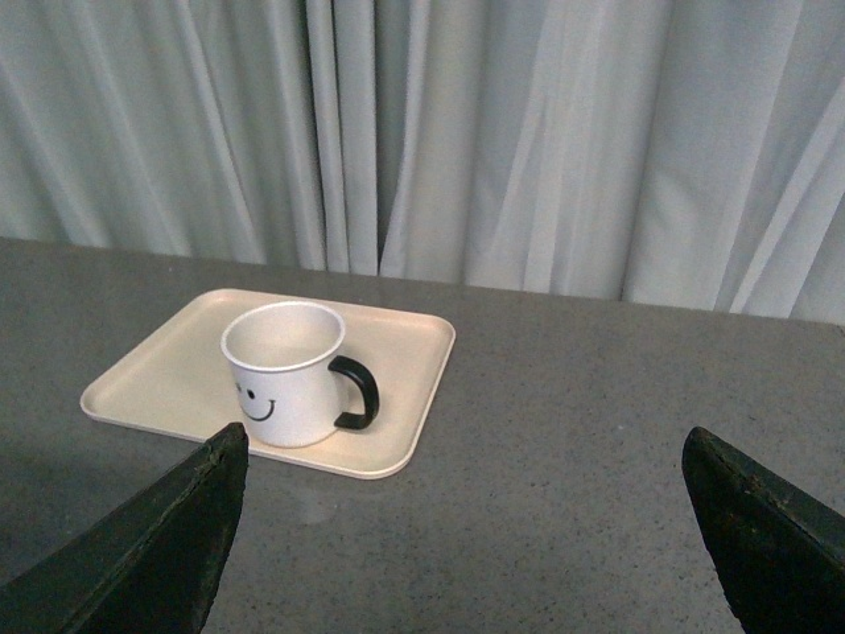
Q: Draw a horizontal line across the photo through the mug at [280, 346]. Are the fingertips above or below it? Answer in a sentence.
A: The fingertips appear below the mug at [280, 346] in the photo.
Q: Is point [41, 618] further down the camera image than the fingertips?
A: Yes.
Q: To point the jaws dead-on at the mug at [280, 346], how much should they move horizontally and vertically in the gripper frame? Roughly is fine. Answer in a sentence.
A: Move the gripper 14 cm left and 18 cm down.
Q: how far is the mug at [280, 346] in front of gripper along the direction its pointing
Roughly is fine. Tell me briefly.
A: 32 cm or so.
